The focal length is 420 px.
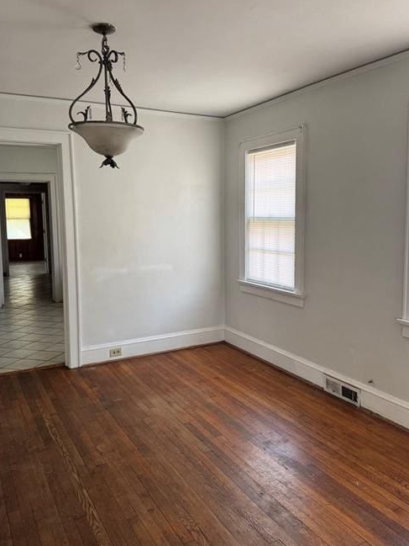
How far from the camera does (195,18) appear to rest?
2.26m

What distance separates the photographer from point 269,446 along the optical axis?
2866mm

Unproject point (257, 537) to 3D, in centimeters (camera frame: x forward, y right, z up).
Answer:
(206, 25, -125)

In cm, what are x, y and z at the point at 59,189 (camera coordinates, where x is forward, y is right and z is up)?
(421, -145, 83)

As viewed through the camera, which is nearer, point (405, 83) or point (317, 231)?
point (405, 83)

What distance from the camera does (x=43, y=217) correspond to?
42.7ft

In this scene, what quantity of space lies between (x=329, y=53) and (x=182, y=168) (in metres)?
2.14

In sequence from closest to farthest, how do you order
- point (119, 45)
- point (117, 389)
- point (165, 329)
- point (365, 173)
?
point (119, 45), point (365, 173), point (117, 389), point (165, 329)

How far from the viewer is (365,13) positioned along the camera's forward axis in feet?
7.28

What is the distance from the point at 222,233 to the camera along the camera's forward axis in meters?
4.99

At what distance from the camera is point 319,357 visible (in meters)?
3.73

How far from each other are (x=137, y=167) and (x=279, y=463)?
305 cm

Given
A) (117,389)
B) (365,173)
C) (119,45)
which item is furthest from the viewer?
(117,389)

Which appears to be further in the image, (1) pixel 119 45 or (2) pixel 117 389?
(2) pixel 117 389

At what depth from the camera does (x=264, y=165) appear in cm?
424

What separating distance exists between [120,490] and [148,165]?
121 inches

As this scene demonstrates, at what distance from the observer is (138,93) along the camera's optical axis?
12.2ft

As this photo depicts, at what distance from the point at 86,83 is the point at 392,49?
2310 millimetres

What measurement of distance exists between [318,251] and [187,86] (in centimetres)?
179

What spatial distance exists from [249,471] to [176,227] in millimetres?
2743

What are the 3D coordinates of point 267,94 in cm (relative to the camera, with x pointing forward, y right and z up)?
(383, 58, 163)

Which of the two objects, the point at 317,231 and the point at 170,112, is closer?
the point at 317,231

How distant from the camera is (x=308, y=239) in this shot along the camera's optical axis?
3740mm
